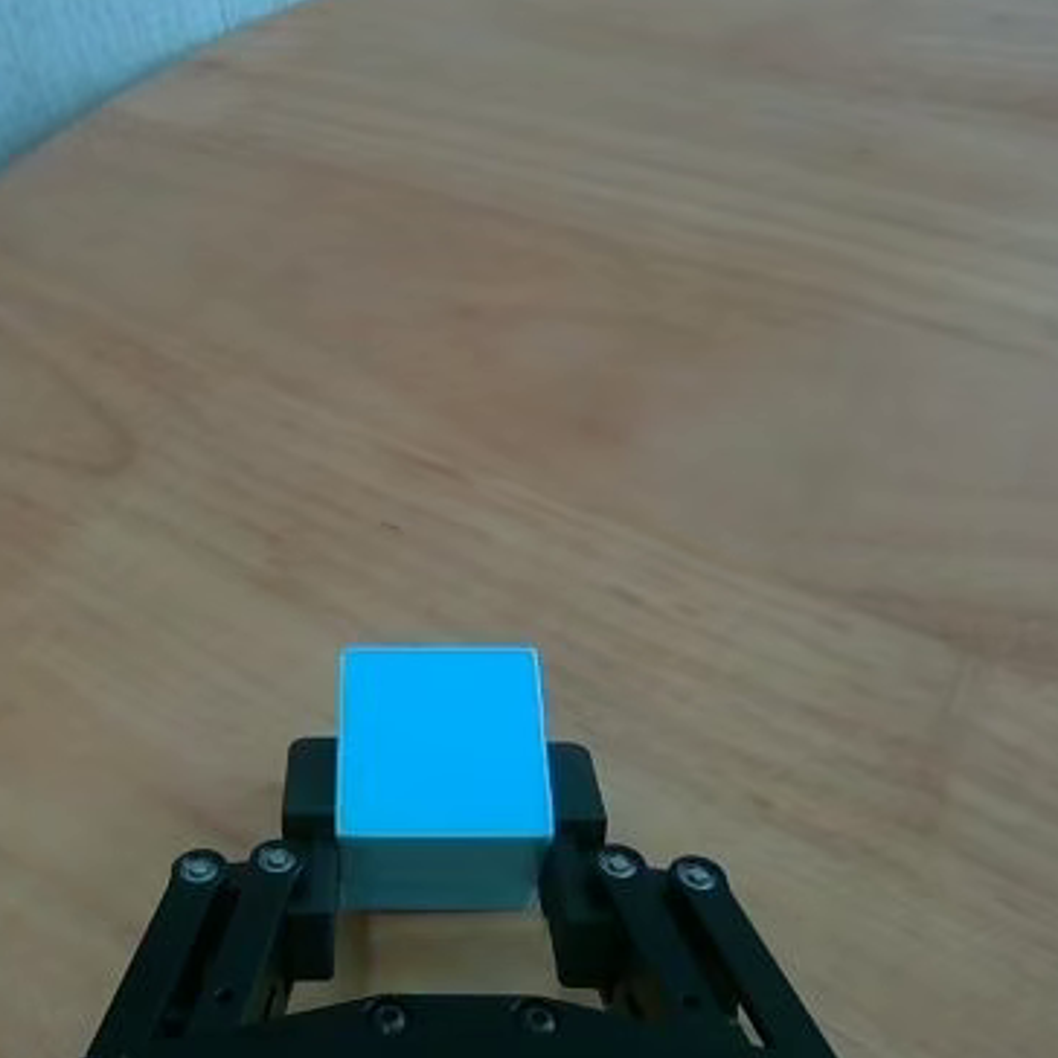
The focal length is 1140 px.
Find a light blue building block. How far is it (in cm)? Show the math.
Location: (443, 757)
Edge pixels: (444, 646), (444, 908)
Span in pixels = 908 - 646 = 262 px
Real span ~ 3.9 cm
Depth = focal length * real span / span in pixels = 1140 * 3.9 / 262 = 17.0 cm
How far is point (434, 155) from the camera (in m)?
0.308
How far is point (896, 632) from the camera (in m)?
0.200
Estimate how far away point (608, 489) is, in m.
0.229
